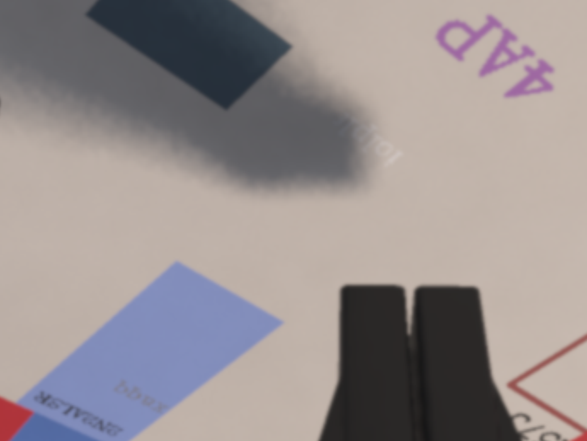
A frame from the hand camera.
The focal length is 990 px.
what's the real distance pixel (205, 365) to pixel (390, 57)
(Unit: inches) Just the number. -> 2.7
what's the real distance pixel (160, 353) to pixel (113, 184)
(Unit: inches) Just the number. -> 1.5
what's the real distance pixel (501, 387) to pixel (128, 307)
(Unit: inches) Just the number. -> 2.6
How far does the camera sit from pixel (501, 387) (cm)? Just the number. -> 17.6
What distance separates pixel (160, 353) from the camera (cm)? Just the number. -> 16.9
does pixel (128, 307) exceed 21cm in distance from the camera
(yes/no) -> No.
